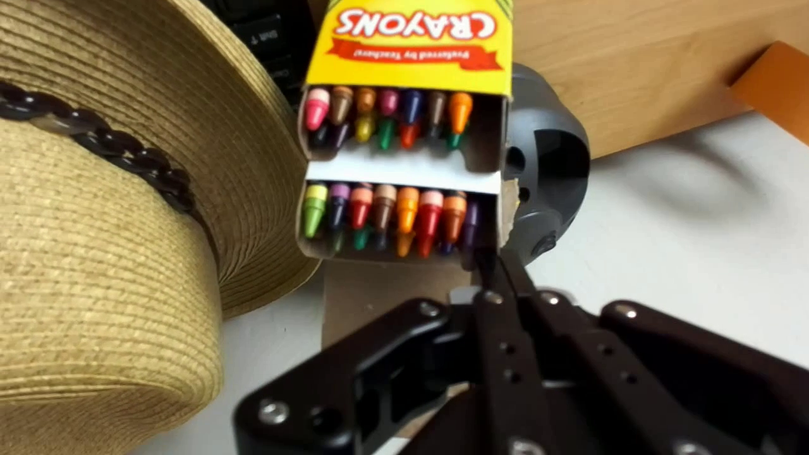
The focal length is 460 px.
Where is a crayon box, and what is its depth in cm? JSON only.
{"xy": [402, 112], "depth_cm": 15.3}
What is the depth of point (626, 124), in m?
0.409
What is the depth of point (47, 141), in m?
0.161
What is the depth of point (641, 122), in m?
0.418
